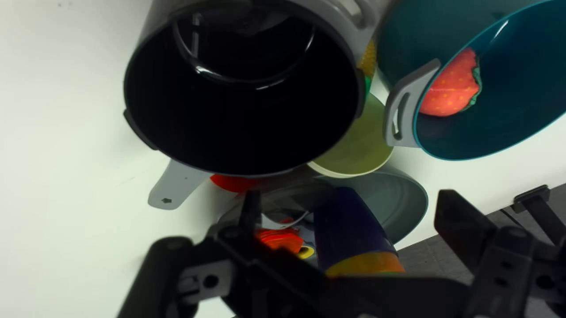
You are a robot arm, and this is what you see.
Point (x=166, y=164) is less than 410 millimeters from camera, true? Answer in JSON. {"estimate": true}
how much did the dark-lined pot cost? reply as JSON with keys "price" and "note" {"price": null, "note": "can't tell the price from a photo"}
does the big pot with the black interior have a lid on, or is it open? It's open, with no lid on.
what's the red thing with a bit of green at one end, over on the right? It's a strawberry, most likely a toy one.
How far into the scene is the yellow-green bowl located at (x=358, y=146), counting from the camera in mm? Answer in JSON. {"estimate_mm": 237}
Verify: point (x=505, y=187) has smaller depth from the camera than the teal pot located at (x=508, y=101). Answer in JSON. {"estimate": false}
